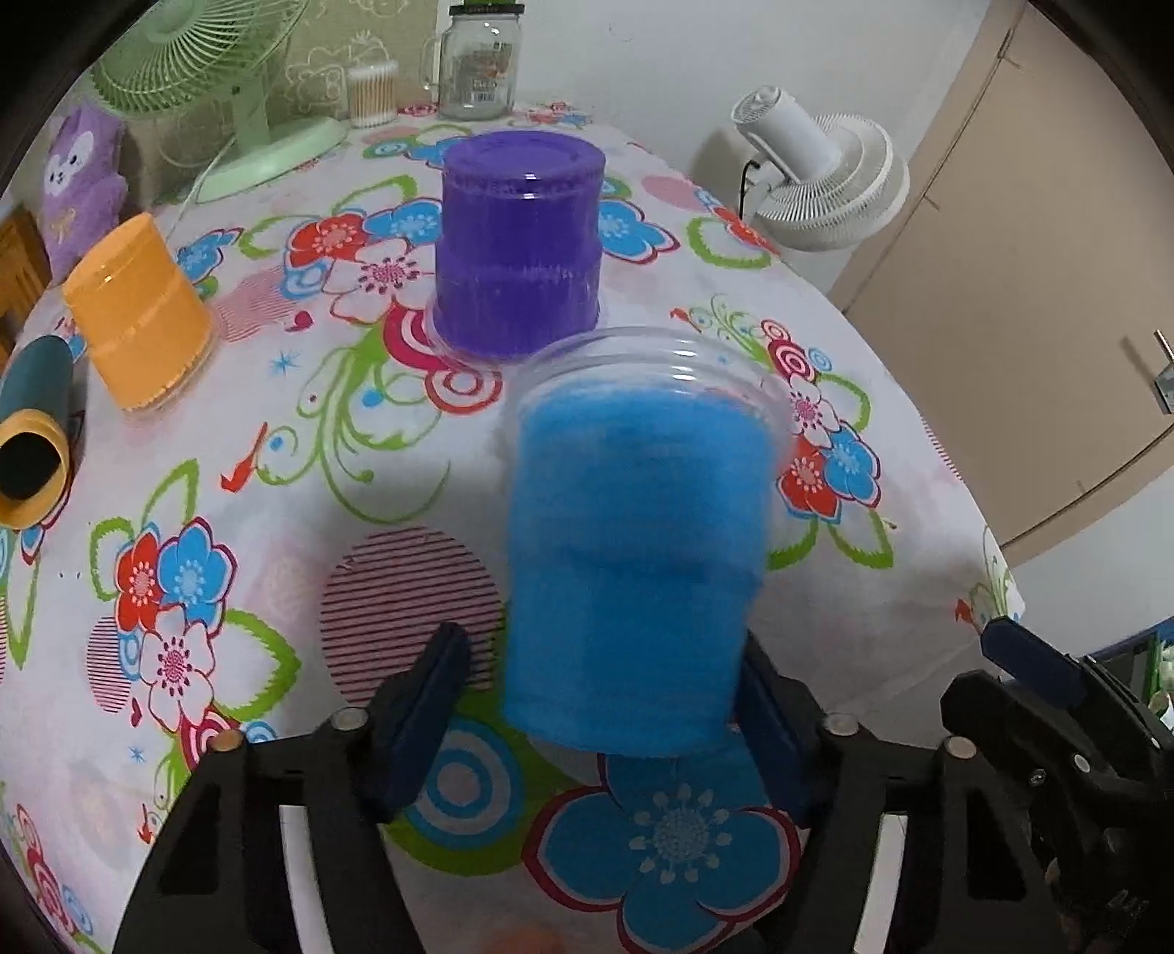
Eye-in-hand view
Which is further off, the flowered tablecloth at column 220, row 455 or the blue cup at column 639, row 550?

the flowered tablecloth

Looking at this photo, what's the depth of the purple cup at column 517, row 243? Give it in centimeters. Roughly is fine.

12 cm

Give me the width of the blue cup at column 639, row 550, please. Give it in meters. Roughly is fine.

0.06 m

